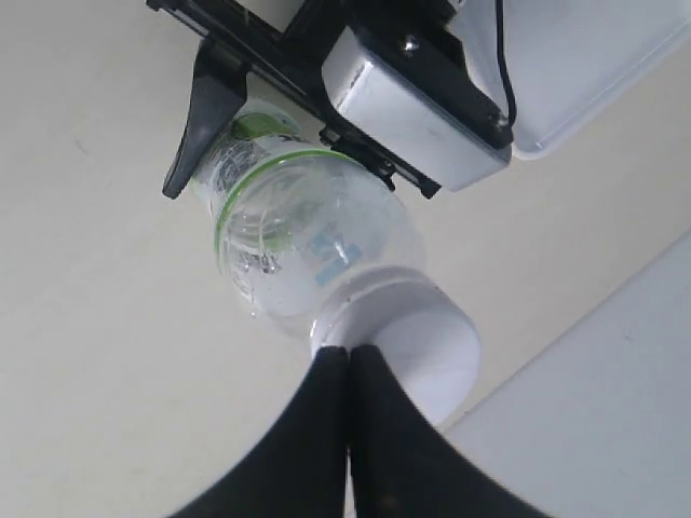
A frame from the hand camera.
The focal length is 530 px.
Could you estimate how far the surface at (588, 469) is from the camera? About 42.7 centimeters
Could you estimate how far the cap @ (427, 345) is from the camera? About 12.1 centimeters
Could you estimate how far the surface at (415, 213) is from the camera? About 38.9 centimeters
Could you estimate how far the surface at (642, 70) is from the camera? About 40.4 centimeters
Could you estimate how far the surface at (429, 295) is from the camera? About 12.7 centimeters
